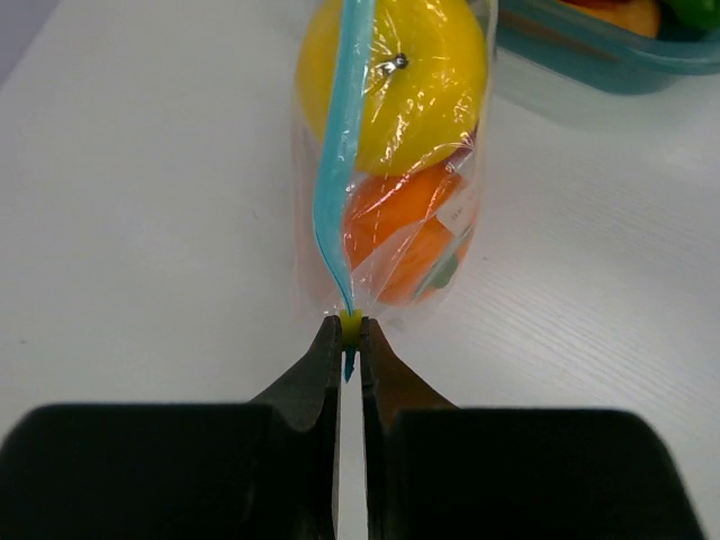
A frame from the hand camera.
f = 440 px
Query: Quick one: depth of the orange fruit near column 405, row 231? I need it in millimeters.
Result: 198 mm from the camera.
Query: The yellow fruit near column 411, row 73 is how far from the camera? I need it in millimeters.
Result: It's roughly 171 mm from the lens.
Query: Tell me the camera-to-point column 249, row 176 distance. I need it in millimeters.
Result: 367 mm, roughly.
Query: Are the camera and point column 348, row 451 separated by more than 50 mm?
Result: Yes.
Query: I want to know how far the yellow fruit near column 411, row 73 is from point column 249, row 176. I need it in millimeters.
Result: The distance is about 226 mm.
